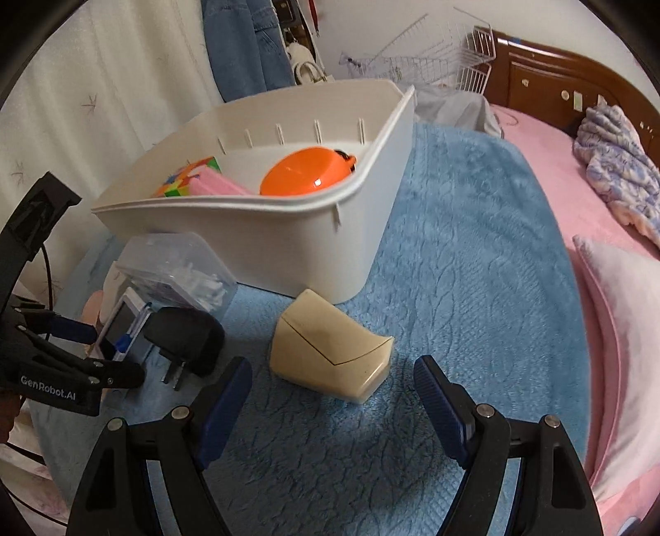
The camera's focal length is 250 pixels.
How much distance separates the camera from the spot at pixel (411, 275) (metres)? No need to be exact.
0.16m
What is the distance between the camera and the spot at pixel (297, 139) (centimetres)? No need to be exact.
30cm
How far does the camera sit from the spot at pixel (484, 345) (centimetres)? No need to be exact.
12cm
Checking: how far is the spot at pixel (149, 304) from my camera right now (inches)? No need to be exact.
6in
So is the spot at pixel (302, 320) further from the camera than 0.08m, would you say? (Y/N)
Y
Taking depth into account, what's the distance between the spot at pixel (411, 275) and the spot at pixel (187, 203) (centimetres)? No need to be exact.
14cm
